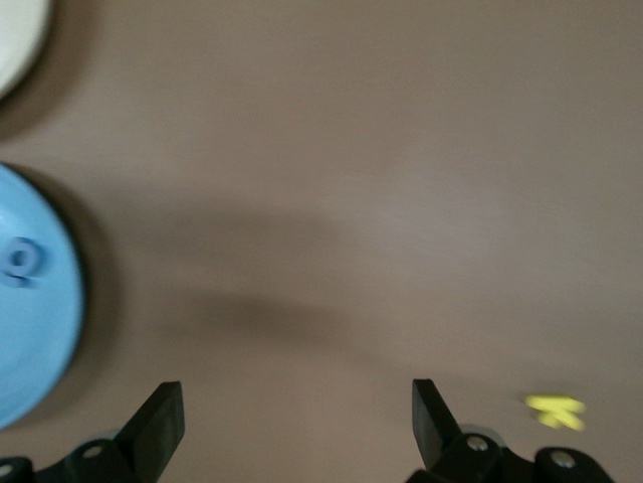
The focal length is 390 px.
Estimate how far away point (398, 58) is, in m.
0.26
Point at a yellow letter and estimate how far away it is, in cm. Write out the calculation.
Position in the image: (556, 410)
Opposite edges: (552, 427), (555, 394)
Span in the image = sqrt((555 - 552)^2 + (427 - 394)^2) = 33 px
Actual span: about 2.5 cm
Depth = focal length * actual span / span in the image = 390 * 2.5 / 33 = 29.5 cm
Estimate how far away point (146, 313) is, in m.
0.27
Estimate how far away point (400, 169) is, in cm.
26.7
